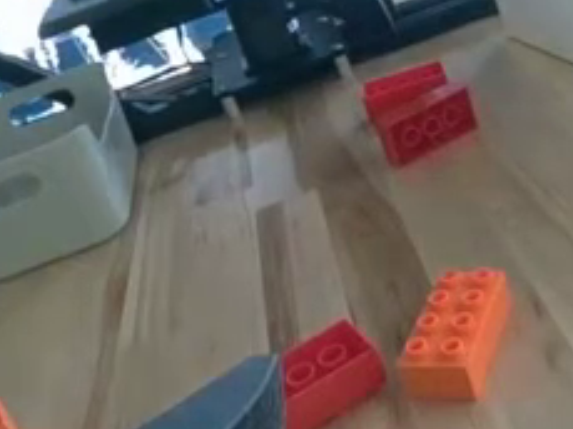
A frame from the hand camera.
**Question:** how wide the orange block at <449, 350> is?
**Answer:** 3.6 cm

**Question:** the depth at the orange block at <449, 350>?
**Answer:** 33.6 cm

